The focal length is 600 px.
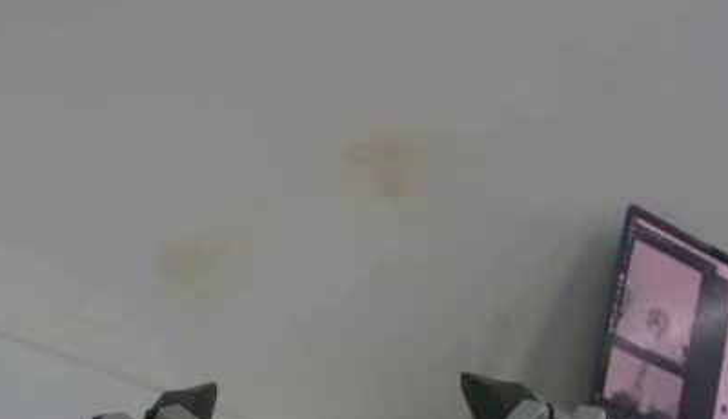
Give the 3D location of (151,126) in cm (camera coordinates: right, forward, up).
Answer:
(-21.5, 59.8, 8.4)

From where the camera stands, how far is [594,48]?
2.381ft

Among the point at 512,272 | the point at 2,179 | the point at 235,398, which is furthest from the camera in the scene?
the point at 512,272

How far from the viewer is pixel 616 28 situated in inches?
28.79

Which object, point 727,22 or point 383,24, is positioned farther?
point 727,22

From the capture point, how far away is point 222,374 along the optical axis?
2.074 ft

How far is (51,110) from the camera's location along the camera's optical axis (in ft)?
1.872

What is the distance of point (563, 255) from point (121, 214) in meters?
0.508

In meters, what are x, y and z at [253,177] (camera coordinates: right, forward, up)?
(-0.117, 0.629, 0.033)

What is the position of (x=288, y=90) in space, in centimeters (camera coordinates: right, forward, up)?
(-8.0, 63.3, 12.4)

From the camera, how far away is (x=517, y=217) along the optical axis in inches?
28.18

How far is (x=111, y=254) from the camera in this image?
1.943 ft

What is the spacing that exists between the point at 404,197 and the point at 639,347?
0.310 meters

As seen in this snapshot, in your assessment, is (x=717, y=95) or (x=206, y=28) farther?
(x=717, y=95)

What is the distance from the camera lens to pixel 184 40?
603 millimetres

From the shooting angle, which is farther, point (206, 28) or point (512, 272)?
point (512, 272)

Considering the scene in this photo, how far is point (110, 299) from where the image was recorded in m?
0.594

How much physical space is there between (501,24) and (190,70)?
0.344 meters

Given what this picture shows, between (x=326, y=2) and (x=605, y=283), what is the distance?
46.7 centimetres

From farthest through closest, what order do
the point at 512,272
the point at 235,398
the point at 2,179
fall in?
the point at 512,272
the point at 235,398
the point at 2,179

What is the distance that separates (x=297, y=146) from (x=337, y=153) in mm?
44

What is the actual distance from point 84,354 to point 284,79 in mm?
352

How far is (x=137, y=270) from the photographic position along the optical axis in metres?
0.600
